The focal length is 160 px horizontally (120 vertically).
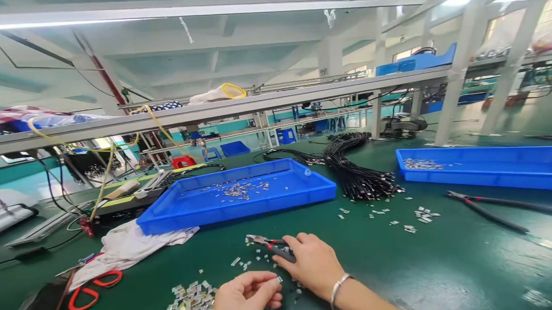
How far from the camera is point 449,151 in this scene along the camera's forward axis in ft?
2.280

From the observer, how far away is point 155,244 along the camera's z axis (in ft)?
1.214

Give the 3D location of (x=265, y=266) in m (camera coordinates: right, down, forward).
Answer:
(-0.022, 0.293, 0.313)

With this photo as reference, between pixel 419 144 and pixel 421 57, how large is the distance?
0.516 m

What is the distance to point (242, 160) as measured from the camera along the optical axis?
109.0cm

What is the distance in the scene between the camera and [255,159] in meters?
1.087

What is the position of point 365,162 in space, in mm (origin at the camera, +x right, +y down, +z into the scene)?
(505, 61, 998)

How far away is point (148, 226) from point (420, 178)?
31.72 inches

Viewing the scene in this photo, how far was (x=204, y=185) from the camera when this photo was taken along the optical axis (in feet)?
2.365

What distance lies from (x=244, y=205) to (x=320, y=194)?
0.222 m

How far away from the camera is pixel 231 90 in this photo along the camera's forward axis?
45.0cm

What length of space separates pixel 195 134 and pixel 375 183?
1.973 feet

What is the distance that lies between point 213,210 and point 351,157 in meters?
0.944

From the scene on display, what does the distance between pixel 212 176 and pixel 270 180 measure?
27.6 centimetres

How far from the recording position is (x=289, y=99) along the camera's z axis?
54.8 centimetres

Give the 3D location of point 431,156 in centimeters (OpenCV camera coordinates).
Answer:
(60.3, 0.9, 71.6)

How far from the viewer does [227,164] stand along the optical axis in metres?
1.081

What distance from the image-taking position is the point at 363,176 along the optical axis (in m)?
0.540
